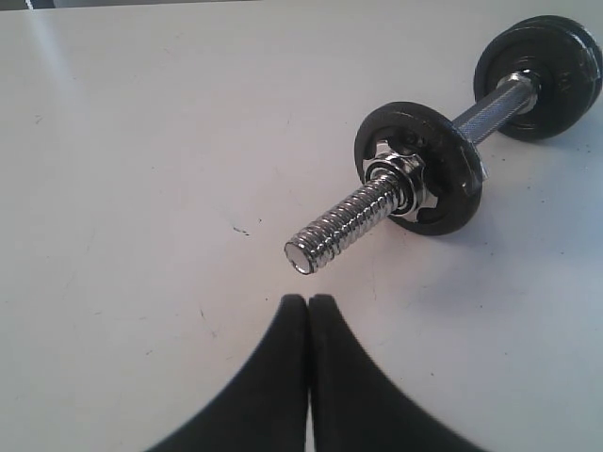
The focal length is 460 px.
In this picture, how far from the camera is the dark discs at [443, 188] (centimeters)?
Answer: 27
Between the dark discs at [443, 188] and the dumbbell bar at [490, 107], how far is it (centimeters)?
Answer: 9
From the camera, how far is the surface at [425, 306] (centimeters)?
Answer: 27
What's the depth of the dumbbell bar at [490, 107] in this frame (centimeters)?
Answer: 32
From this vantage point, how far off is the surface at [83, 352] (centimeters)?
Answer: 25
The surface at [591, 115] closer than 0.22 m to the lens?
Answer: No.
